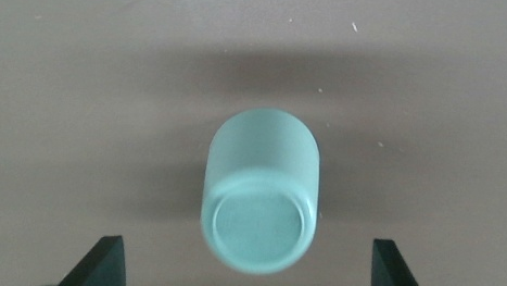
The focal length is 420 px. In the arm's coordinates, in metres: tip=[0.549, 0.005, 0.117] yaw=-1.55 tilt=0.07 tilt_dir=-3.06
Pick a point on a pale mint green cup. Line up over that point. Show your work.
Pale mint green cup: at (262, 170)
Spot straight below the gripper: (256, 211)
Gap right in the image ≈ 0.002 m
Gap up in the image ≈ 0.018 m
Image right, in the arm's axes = (cos(yaw), sin(yaw)) = (cos(-1.55), sin(-1.55)) = (0.021, -1.000)
Image up, in the arm's axes = (-sin(yaw), cos(yaw)) = (1.000, 0.021)
Move = gap right × image right + gap up × image up = 0.002 × (0.021, -1.000) + 0.018 × (1.000, 0.021) = (0.018, -0.002) m
Goal = tip + move = (0.549, 0.005) + (0.018, -0.002) = (0.567, 0.003) m
Distance to move = √(0.018² + (-0.002)²) = 0.018 m
Lined up before moving (within 0.02 m)? 0.018 < 0.02, so yes
